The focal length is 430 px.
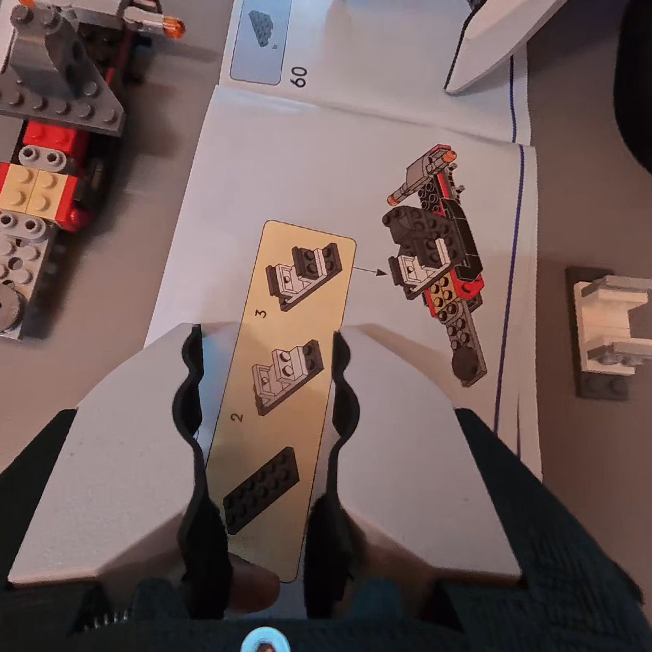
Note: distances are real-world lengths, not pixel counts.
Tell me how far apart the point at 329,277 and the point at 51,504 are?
0.369 feet

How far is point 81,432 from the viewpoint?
0.079 meters

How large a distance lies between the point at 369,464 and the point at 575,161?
0.167 m

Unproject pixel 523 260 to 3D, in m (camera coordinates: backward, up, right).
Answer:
(-0.171, 0.022, 0.070)

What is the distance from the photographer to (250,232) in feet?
0.510

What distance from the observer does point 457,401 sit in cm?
14.9

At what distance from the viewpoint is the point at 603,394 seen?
0.513ft

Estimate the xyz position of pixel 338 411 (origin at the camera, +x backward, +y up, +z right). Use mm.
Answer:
(-107, -22, 2)

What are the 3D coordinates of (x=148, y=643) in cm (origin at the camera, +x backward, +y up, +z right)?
(-4.5, -3.8, -2.1)

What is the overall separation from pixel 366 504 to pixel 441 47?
0.643 feet

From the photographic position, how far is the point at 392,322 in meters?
0.154

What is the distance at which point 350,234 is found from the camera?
16.2 centimetres

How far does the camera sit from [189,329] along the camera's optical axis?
4.65 inches

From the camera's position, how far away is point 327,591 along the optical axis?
12.1 centimetres

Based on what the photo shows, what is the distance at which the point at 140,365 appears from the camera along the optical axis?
3.95 inches
